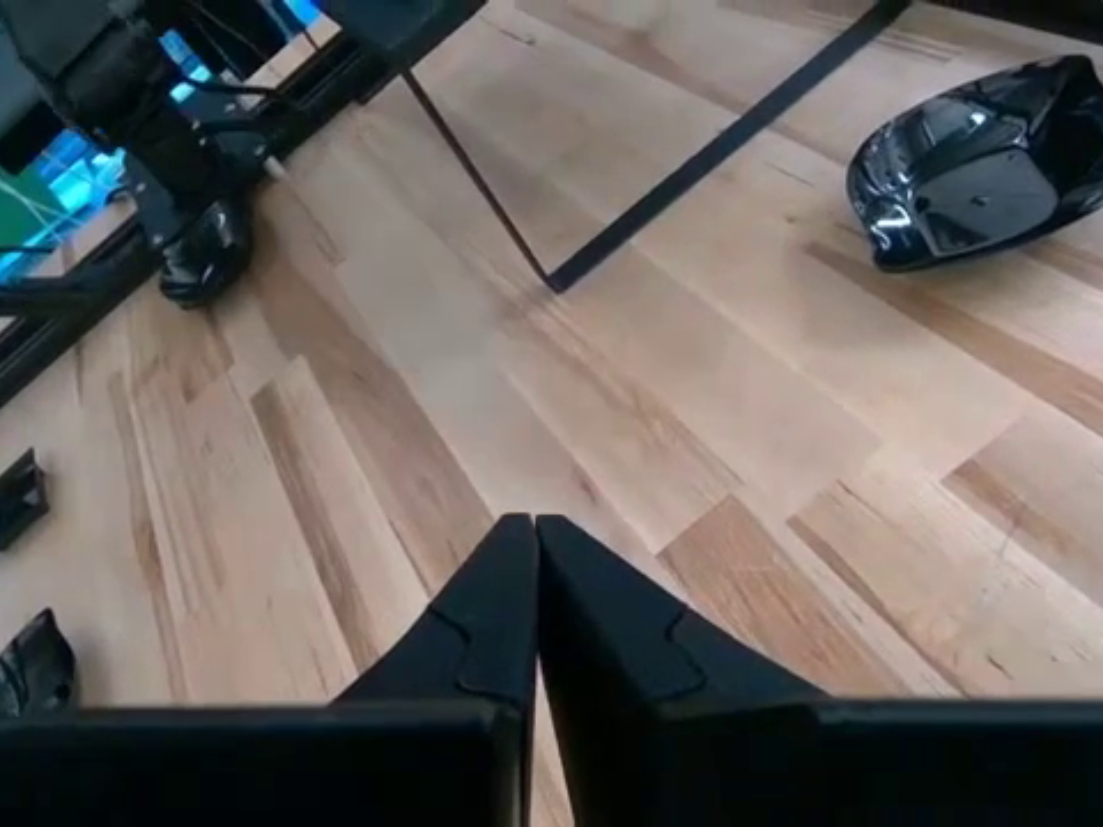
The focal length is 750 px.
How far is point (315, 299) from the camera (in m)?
0.48
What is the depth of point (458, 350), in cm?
39.7
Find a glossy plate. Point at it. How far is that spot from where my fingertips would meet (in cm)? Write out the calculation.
Where the fingertips would meet: at (543, 542), depth ≈ 10.9 cm
Glossy plate: at (1016, 152), depth ≈ 27.7 cm
Forward = object depth − fingertip depth = 27.7 − 10.9 = 16.8 cm
Right of the fingertips ≈ 19.4 cm
Down from the fingertips ≈ -11.7 cm
Distance = √(forward² + right² + down²) = √(16.8² + 19.4² + (-11.7)²) = 28.2 cm
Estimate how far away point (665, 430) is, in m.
0.31
